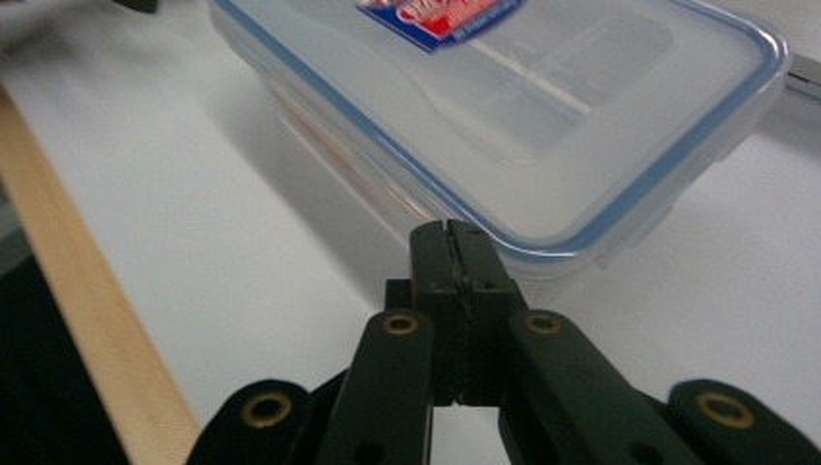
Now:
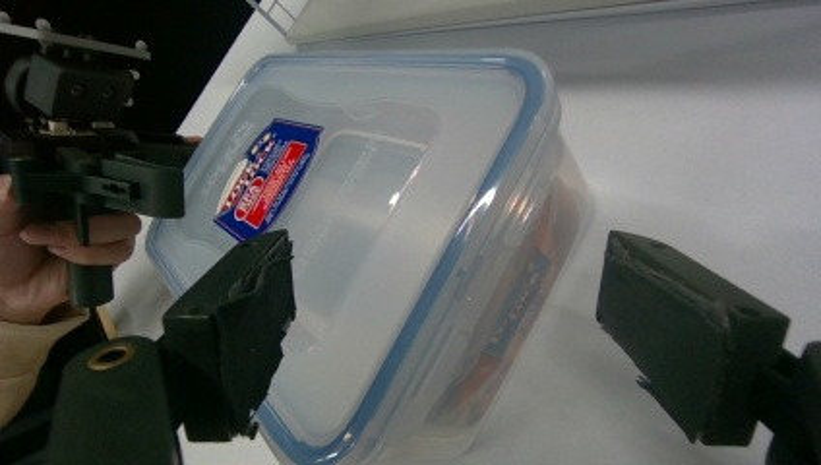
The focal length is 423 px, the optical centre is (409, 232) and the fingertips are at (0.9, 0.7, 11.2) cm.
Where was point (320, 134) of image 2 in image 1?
out of view
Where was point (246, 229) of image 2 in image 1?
[423, 35]
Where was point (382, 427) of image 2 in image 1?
[611, 247]
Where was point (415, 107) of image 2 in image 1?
[650, 19]
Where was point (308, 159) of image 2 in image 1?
[515, 6]
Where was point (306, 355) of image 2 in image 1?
[500, 167]
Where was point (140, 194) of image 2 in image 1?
out of view
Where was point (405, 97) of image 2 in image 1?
[639, 7]
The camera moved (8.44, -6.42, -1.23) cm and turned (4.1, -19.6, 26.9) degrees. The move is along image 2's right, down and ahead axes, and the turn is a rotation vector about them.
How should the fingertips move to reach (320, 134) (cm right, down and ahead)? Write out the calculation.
Match in image 1: out of view, so can't triangulate
Estimated depth ≈ 15.6 cm
Right of the camera = (x - centre x) * depth / focal length = (320 - 409) * 15.6 / 423 = -3.3 cm
Down from the camera = (y - centre y) * depth / focal length = (134 - 232) * 15.6 / 423 = -3.6 cm
From the fingertips = (right, down, depth) - fingertips = (-3.3, -3.6, 15.6) - (0.9, 0.7, 11.2) = (-4.2, -4.3, 4.4) cm
Between the fingers? no
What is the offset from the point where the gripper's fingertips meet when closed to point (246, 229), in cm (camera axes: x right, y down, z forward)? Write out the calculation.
Match in image 1: (423, 35)
Lens distortion: small
Corrected for the turn = (423, 35) rotated by (-4.1, 19.6, -26.9) degrees = (479, 45)
Parallax in x = 479 - 246 = 233 px
Pixels from centre = 479 - 409 = 70 px
Depth = (focal length * move right - pixels from centre * move ahead) / parallax = (423 * 8.44 - 70 * (-1.23)) / 233 = (3570.12 - (-86.1)) / 233 = 3656.22 / 233 = 15.7 cm
Right of the camera = (x - centre x) * depth / focal length = (246 - 409) * 15.7 / 423 = -6.0 cm
Down from the camera = (y - centre y) * depth / focal length = (229 - 232) * 15.7 / 423 = -0.1 cm
From the fingertips = (right, down, depth) - fingertips = (-6.0, -0.1, 15.7) - (0.9, 0.7, 11.2) = (-6.9, -0.8, 4.5) cm
Between the fingers? no
